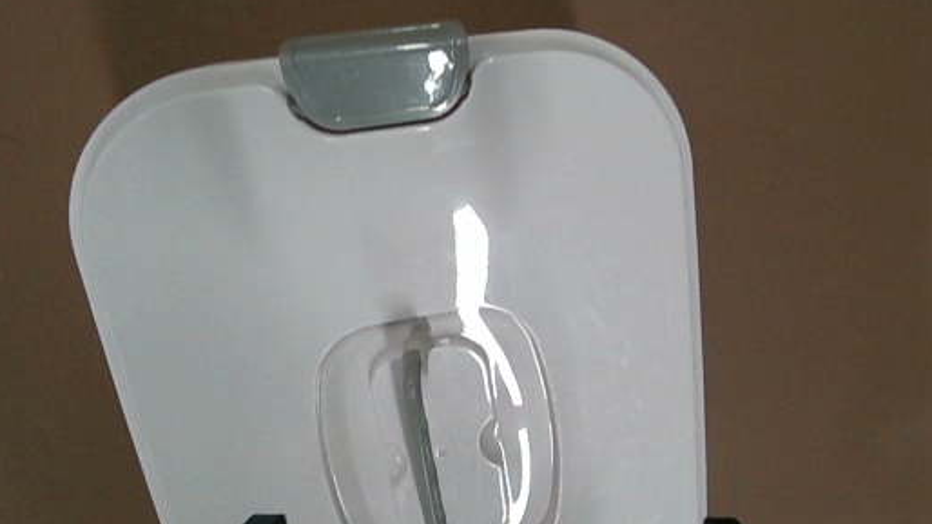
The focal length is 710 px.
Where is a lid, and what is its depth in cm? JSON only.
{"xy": [225, 245], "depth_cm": 26.4}
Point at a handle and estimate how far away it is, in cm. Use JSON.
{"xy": [428, 468], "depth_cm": 28.8}
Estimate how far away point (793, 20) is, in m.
0.420
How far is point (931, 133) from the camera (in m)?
0.453
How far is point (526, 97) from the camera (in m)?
0.262
